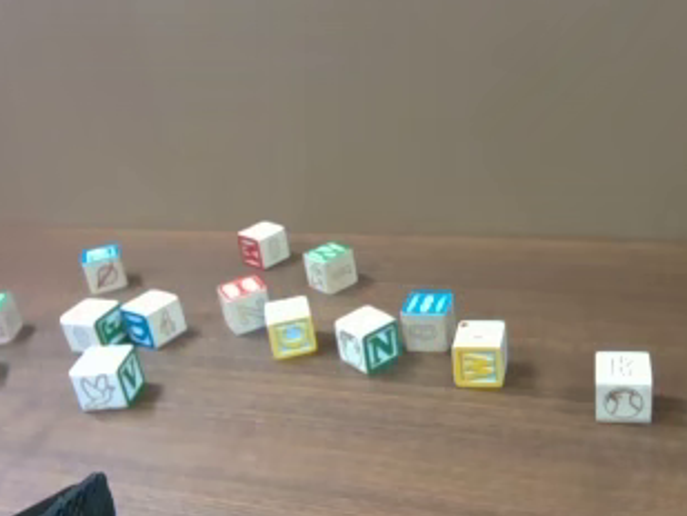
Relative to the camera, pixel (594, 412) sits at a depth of 39.5 centimetres.
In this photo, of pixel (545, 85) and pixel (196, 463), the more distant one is pixel (545, 85).
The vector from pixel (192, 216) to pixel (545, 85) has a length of 38.8 centimetres.
